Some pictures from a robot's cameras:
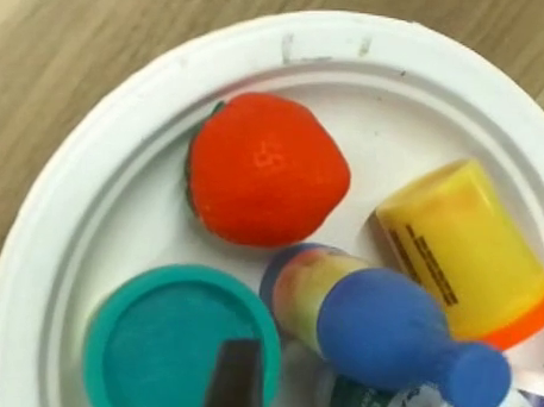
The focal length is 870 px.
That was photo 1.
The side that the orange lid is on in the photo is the right.
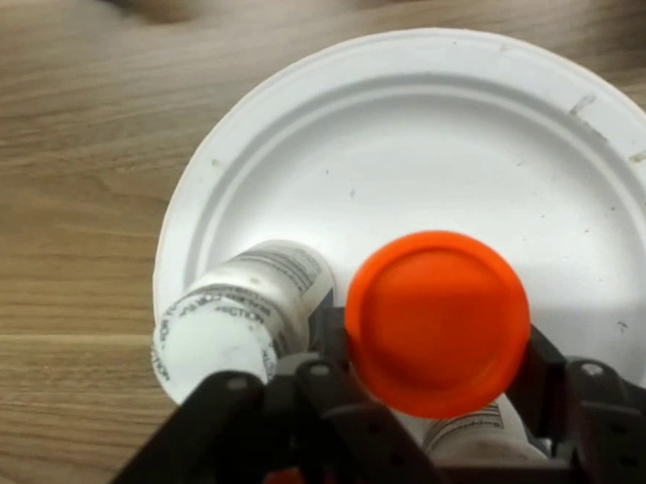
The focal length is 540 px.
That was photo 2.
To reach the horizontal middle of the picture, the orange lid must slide left.
